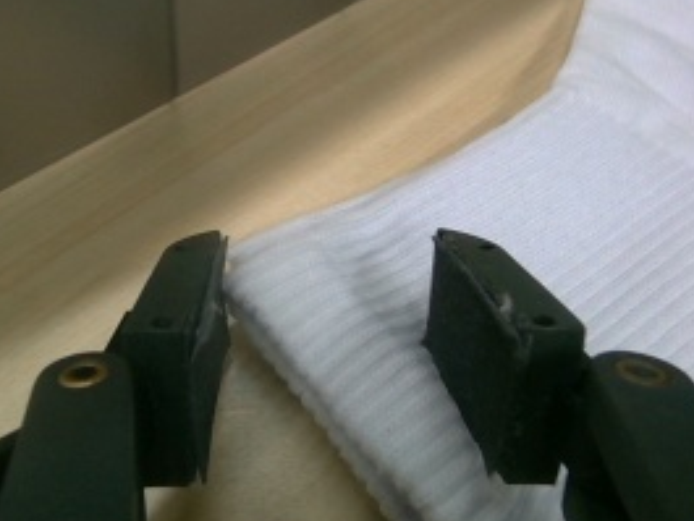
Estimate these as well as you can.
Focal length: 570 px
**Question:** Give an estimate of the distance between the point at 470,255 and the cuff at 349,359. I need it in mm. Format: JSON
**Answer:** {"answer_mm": 25}

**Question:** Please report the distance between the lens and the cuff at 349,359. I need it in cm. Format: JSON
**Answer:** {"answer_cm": 9.3}

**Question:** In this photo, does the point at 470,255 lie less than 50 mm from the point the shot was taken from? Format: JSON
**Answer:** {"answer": false}

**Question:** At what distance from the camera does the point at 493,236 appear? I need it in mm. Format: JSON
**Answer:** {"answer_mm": 118}

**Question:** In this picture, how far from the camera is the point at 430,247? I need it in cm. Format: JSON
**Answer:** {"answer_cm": 11.3}

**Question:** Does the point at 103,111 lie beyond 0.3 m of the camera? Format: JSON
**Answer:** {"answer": false}

